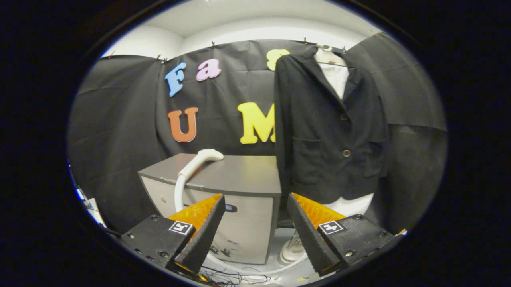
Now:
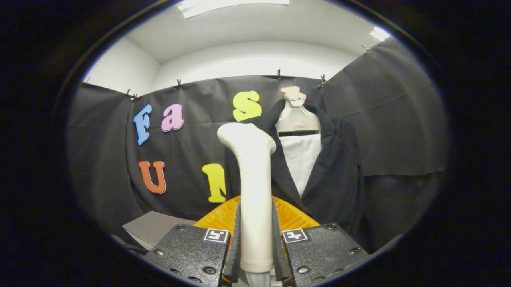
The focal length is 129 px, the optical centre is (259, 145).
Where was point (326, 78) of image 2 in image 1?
[346, 48]
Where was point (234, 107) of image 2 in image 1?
[268, 60]
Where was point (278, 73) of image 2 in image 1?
[304, 40]
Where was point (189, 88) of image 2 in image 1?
[224, 47]
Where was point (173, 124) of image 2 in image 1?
[210, 74]
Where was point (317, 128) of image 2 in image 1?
[343, 64]
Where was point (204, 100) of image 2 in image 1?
[239, 55]
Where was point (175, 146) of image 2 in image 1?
[210, 92]
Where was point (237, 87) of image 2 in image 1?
[269, 46]
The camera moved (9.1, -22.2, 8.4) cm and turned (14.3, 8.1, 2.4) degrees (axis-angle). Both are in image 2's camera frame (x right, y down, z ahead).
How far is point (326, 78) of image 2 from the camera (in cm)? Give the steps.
Same point in image 1: (346, 48)
Lens distortion: too large to triangulate
Depth ≈ 91.2 cm
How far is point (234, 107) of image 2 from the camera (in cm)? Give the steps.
Same point in image 1: (268, 60)
Lens distortion: too large to triangulate
Depth ≈ 80.4 cm
